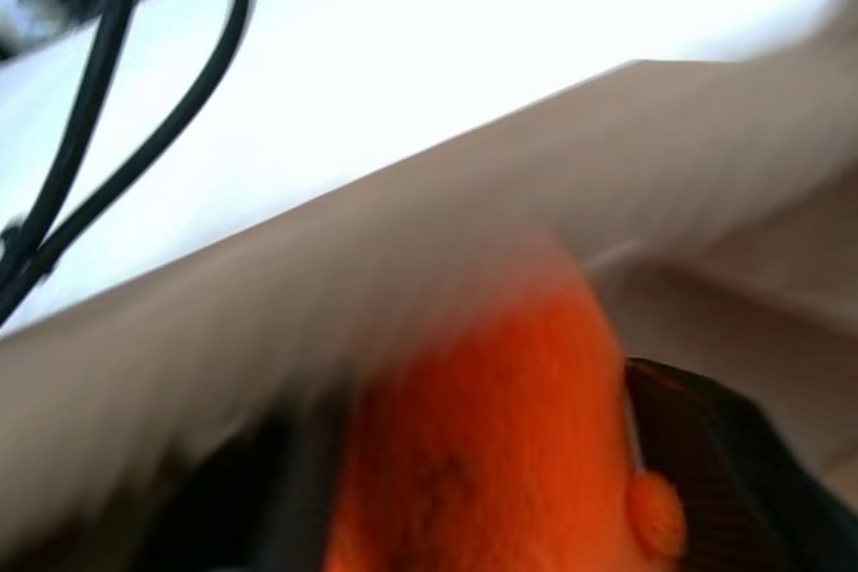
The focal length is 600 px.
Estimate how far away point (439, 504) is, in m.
0.08
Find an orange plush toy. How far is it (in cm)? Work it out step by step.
Location: (477, 489)
Edges: (342, 475), (655, 475)
Apparent size = 655 − 342 = 313 px
Real size ≈ 4.3 cm
Depth = focal length × real size / apparent size = 600 × 4.3 / 313 = 8.2 cm
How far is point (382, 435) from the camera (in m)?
0.08
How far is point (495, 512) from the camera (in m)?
0.07
